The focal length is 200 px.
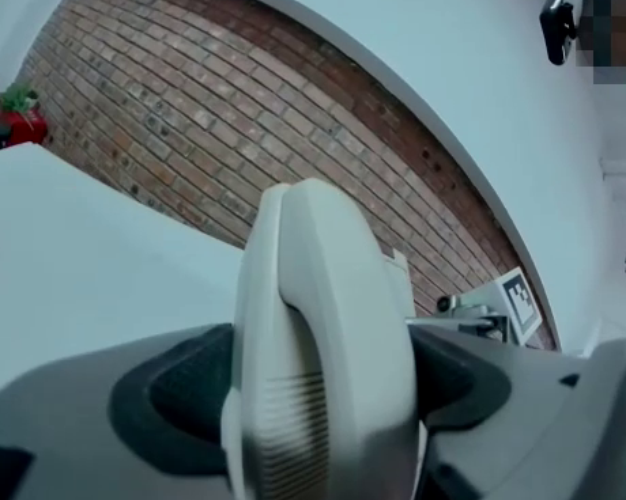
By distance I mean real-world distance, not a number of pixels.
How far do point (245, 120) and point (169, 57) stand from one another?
40.9 cm

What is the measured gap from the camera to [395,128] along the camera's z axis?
628mm

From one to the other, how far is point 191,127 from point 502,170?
3.751ft

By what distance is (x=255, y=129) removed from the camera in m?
0.583

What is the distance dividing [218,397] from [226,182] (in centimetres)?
66.5

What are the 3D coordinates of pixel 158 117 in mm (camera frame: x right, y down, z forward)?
(-537, -443, 522)

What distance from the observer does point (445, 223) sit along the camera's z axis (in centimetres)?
76.4

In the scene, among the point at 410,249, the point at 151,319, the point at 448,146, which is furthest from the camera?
the point at 410,249

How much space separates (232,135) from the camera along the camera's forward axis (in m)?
0.578

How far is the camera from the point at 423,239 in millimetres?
770

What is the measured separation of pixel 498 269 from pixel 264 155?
4.184ft

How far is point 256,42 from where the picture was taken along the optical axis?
48.5cm

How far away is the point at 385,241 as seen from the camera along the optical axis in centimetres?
74.9

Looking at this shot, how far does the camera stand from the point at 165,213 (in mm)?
622

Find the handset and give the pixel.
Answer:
(316, 385)

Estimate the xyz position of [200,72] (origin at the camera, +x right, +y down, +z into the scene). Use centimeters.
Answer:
(-38.8, -59.2, 49.6)

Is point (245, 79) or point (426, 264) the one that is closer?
point (245, 79)

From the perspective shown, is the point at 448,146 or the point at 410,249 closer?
the point at 448,146
